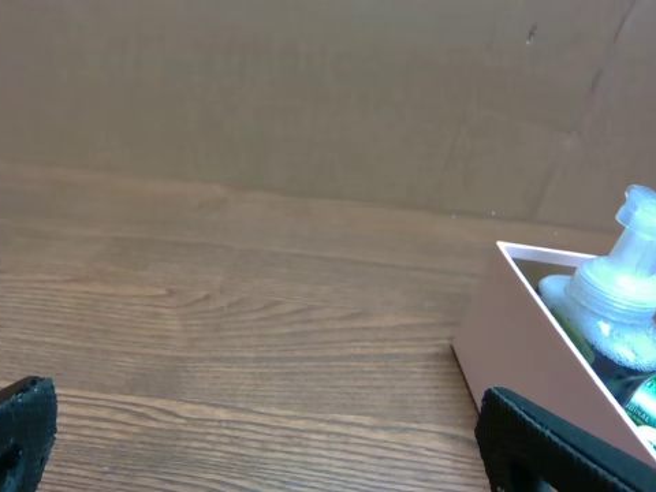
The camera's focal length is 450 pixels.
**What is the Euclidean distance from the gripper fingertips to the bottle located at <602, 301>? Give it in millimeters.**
243 mm in a straight line.

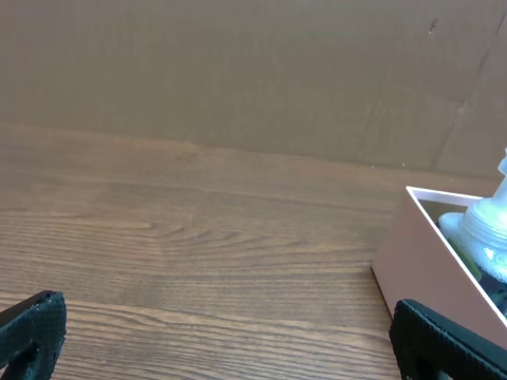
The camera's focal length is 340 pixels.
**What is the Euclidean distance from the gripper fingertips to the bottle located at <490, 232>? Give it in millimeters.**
243 mm in a straight line.

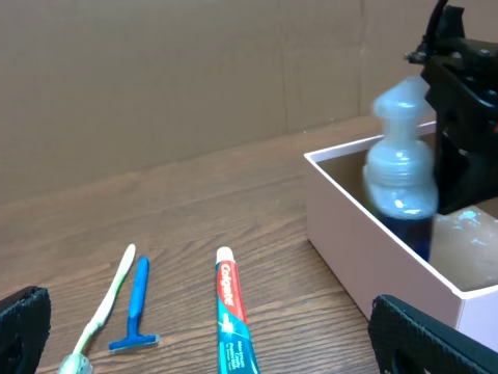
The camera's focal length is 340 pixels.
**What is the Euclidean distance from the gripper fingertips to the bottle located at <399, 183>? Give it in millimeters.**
221 mm in a straight line.

